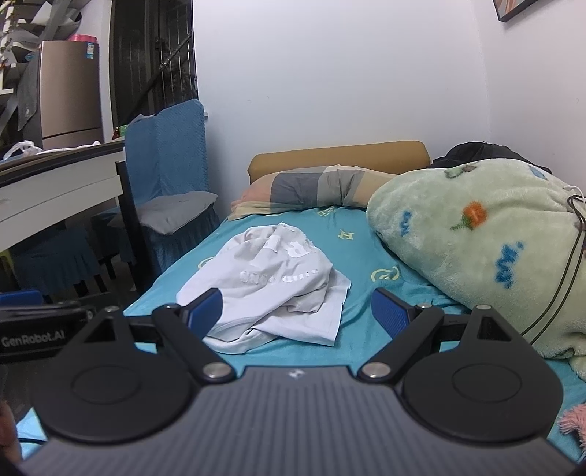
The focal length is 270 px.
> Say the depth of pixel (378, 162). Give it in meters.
Looks like 1.110 meters.
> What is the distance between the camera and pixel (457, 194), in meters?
Maybe 0.388 meters.
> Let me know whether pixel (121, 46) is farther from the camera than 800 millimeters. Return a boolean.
true
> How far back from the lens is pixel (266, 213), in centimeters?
I'd say 91.0 centimeters.
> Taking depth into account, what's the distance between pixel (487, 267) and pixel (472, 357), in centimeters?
About 33.0 centimeters apart.
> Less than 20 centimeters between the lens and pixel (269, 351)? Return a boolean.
false
